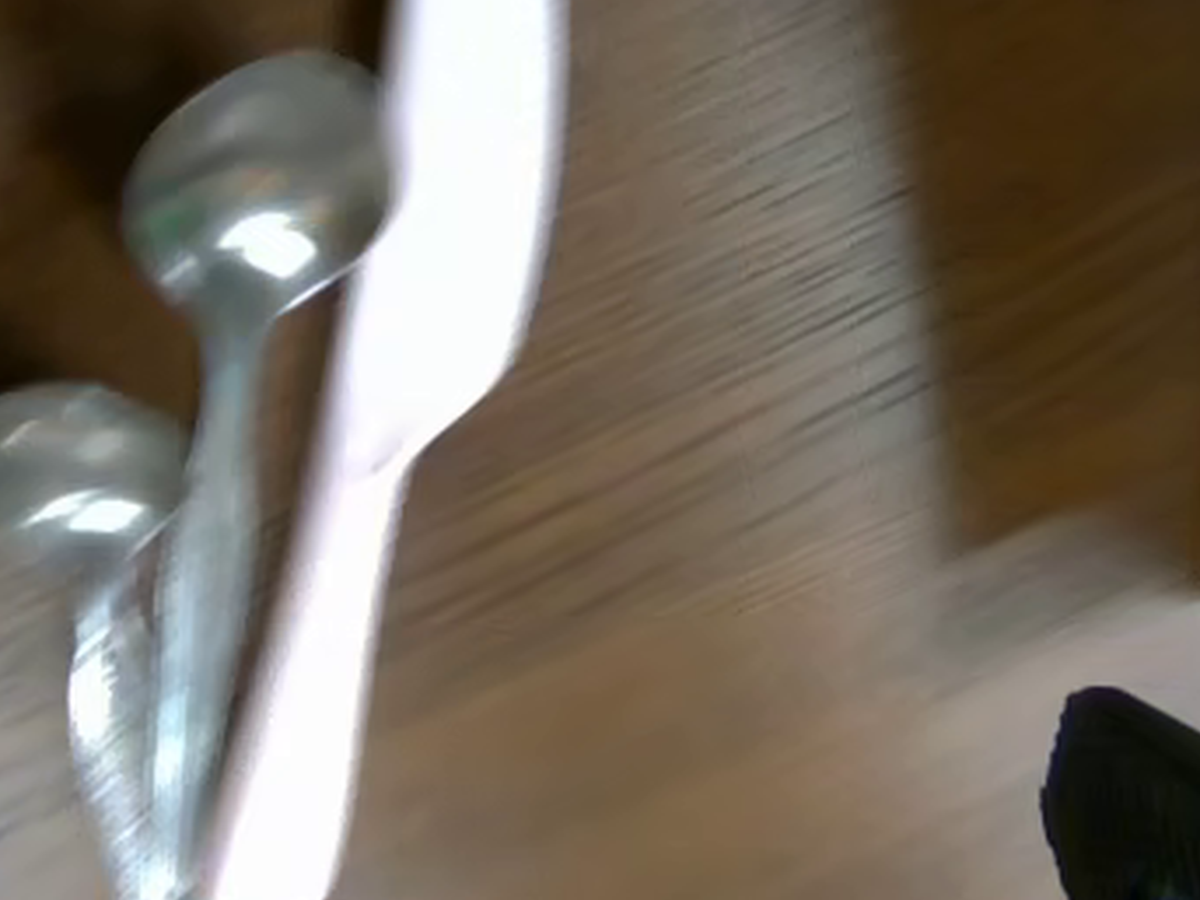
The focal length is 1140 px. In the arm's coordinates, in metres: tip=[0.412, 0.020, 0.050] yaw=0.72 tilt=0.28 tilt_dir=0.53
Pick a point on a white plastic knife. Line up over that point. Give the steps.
White plastic knife: pixel (439, 295)
Spot straight below the gripper: (383, 393)
Offset right in the picture ≈ 0.008 m
Offset up in the picture ≈ 0.013 m
Picture right, in the arm's axes = (cos(yaw), sin(yaw)) = (cos(0.72), sin(0.72)) = (0.752, 0.659)
Picture up, in the arm's axes = (-sin(yaw), cos(yaw)) = (-0.659, 0.752)
Move = offset right × picture right + offset up × picture up = 0.008 × (0.752, 0.659) + 0.013 × (-0.659, 0.752) = (-0.003, 0.015) m
New position = tip + move = (0.412, 0.020) + (-0.003, 0.015) = (0.409, 0.035) m
Length of the move = √((-0.003)² + 0.015²) = 0.015 m
Lined up to begin with (within 0.02 m)? 0.015 < 0.02, so yes
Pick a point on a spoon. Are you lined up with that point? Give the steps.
Spoon: pixel (260, 173)
Spot straight below the gripper: (383, 393)
Offset right in the picture ≈ -0.013 m
Offset up in the picture ≈ 0.037 m
Picture right, in the arm's axes = (cos(yaw), sin(yaw)) = (cos(0.72), sin(0.72)) = (0.752, 0.659)
Picture up, in the arm's axes = (-sin(yaw), cos(yaw)) = (-0.659, 0.752)
Move = offset right × picture right + offset up × picture up = -0.013 × (0.752, 0.659) + 0.037 × (-0.659, 0.752) = (-0.034, 0.019) m
New position = tip + move = (0.412, 0.020) + (-0.034, 0.019) = (0.378, 0.039) m
Length of the move = √((-0.034)² + 0.019²) = 0.039 m
Lined up (within 0.02 m)? 0.039 ≥ 0.02, so no
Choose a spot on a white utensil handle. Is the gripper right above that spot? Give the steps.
White utensil handle: pixel (292, 758)
Spot straight below the gripper: (383, 393)
Offset right in the picture ≈ -0.016 m
Offset up in the picture ≈ -0.063 m
Picture right, in the arm's axes = (cos(yaw), sin(yaw)) = (cos(0.72), sin(0.72)) = (0.752, 0.659)
Picture up, in the arm's axes = (-sin(yaw), cos(yaw)) = (-0.659, 0.752)
Move = offset right × picture right + offset up × picture up = -0.016 × (0.752, 0.659) + (-0.063) × (-0.659, 0.752) = (0.029, -0.058) m
New position = tip + move = (0.412, 0.020) + (0.029, -0.058) = (0.441, -0.038) m
Length of the move = √(0.029² + (-0.058)²) = 0.065 m
Lined up (within 0.02 m)? 0.065 ≥ 0.02, so no
